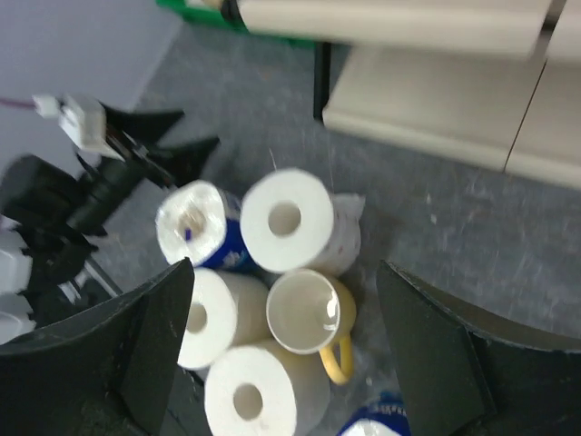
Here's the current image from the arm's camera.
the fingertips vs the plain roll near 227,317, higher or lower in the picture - higher
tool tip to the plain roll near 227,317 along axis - 91 millimetres
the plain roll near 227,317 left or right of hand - left
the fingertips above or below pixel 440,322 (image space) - above
